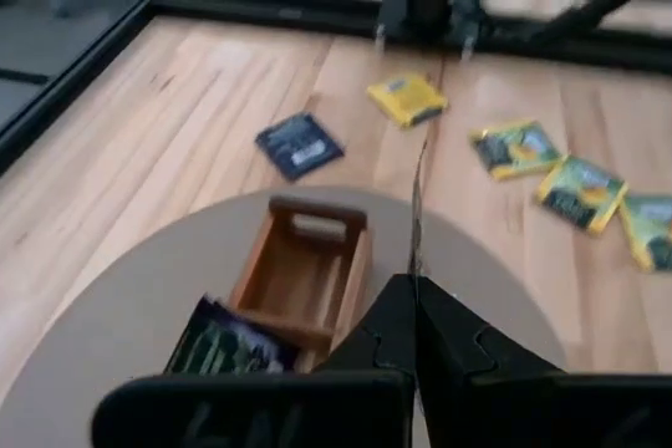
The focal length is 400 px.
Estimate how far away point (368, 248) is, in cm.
28.3
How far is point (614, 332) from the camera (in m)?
0.30
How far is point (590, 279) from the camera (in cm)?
32.4
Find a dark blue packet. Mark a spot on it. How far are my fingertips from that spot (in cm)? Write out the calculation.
Where the fingertips would meet: pixel (412, 298), depth ≈ 11.0 cm
Dark blue packet: pixel (299, 142), depth ≈ 39.9 cm
Forward = object depth − fingertip depth = 39.9 − 11.0 = 28.9 cm
Right of the fingertips ≈ -8.5 cm
Down from the fingertips ≈ -10.3 cm
Straight-line distance = √(forward² + right² + down²) = √(28.9² + (-8.5)² + (-10.3)²) = 31.8 cm
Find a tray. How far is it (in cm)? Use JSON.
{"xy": [300, 269], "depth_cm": 31.2}
